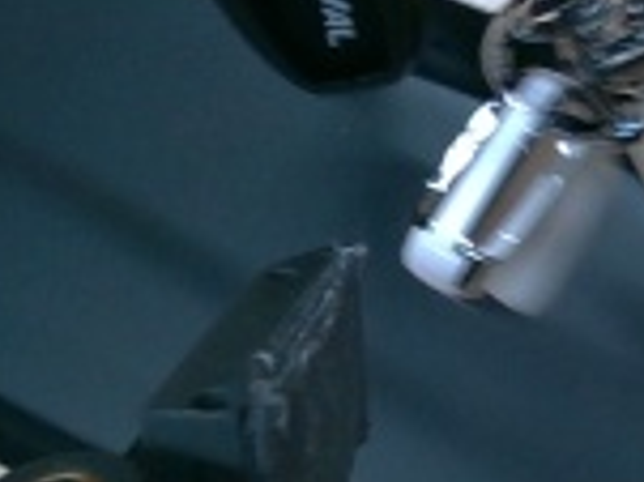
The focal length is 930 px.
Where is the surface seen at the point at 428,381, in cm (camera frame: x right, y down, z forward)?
(2.9, 3.7, 24.6)

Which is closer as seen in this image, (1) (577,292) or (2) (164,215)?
(1) (577,292)

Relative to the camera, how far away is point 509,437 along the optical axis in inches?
9.29

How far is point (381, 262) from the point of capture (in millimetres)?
260

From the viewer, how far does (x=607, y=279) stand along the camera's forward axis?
24.1 cm

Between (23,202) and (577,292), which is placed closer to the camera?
(577,292)

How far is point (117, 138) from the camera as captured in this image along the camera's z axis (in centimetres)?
29.3

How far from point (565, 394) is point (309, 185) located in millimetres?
94

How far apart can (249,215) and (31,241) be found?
63 mm

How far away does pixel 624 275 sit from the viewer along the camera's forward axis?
0.240 metres

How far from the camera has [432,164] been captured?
0.264 meters

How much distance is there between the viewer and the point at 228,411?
0.073m

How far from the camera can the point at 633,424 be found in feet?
0.747

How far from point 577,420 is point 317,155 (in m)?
0.105

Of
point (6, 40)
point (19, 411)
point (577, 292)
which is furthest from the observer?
point (6, 40)

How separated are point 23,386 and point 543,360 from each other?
0.143 m

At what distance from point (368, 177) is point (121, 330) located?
0.080 metres

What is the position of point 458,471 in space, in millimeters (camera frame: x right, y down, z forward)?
(35, 60, 237)

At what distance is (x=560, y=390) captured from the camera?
0.236 metres

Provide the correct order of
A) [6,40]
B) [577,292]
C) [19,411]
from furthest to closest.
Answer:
[6,40]
[19,411]
[577,292]

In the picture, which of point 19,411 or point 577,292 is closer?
point 577,292

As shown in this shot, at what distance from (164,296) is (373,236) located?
2.38 inches

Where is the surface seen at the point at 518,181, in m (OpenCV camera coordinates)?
(0.038, -0.012, 0.178)
